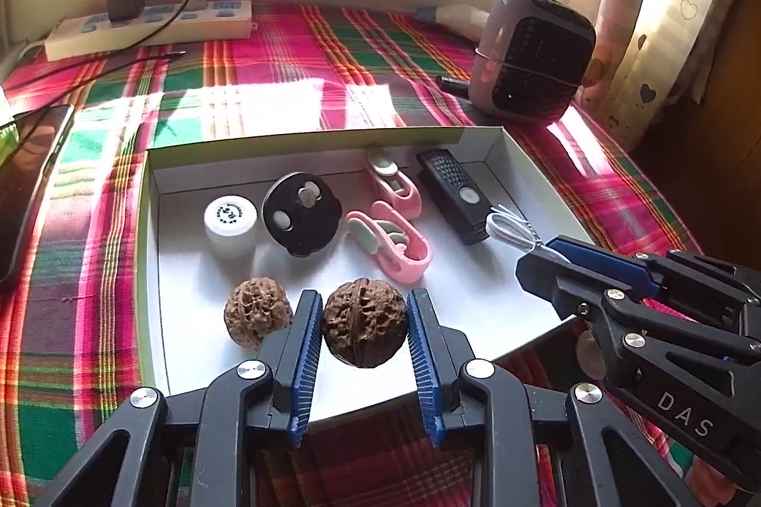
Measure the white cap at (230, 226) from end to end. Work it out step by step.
Physical span ~ 3.1 cm
Opposite edges: (230, 195), (230, 257)
Span in pixels = 257 - 195 = 62 px
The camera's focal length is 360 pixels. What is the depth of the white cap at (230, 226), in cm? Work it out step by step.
Depth = focal length * physical span / span in pixels = 360 * 3.1 / 62 = 18.0 cm
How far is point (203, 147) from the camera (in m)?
0.179
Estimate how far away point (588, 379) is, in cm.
16.8
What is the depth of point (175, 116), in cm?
24.2
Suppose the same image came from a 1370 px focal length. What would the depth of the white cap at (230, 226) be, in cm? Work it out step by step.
Depth = focal length * physical span / span in pixels = 1370 * 3.1 / 62 = 68.5 cm
